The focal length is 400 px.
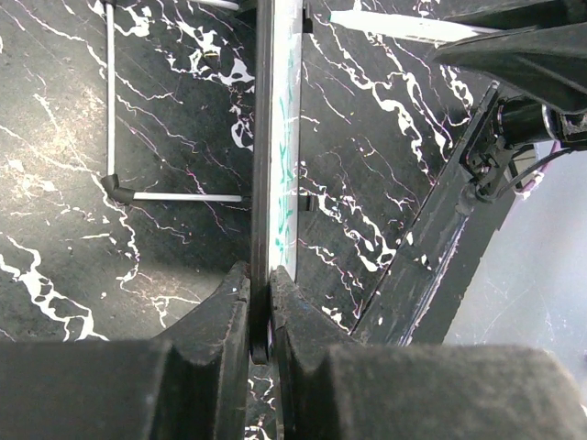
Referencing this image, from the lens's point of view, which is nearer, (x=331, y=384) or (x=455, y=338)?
(x=331, y=384)

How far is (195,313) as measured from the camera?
0.301ft

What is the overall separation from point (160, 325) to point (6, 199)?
13.4 cm

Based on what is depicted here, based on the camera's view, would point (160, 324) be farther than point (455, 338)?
No

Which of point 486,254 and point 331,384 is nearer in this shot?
point 331,384

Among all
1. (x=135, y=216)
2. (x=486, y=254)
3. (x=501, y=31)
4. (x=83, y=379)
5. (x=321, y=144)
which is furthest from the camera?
(x=486, y=254)

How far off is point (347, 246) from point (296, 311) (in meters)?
0.30

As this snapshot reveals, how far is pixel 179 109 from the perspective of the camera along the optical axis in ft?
0.98

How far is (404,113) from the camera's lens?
17.19 inches

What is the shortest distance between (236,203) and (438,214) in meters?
0.26

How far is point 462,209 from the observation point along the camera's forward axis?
1.603 ft

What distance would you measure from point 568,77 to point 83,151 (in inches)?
11.01

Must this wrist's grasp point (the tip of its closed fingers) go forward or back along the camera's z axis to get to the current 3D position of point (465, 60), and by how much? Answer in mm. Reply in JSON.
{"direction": "forward", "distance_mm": 56}

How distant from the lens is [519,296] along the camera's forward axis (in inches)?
21.84

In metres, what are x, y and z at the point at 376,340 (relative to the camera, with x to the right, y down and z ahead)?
(0.084, 0.123, 0.408)

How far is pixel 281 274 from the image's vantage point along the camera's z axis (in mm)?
125

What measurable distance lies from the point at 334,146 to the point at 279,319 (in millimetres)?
309

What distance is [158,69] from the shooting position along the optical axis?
0.29 m

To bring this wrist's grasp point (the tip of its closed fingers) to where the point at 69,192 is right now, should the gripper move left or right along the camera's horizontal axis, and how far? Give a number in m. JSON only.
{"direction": "left", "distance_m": 0.138}

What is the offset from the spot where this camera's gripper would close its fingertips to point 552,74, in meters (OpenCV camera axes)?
(0.134, -0.087, 0.044)

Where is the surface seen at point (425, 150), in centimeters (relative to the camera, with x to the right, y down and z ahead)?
(14.6, -7.7, 45.5)

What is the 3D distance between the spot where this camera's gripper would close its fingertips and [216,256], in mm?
172

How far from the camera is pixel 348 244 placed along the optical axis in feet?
1.27

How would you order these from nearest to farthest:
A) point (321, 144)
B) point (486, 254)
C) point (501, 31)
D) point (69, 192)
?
point (501, 31) → point (69, 192) → point (321, 144) → point (486, 254)

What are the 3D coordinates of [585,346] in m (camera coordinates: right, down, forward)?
(0.468, 0.204, 0.661)

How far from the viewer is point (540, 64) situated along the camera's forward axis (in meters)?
0.19

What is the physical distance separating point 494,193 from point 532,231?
0.11m
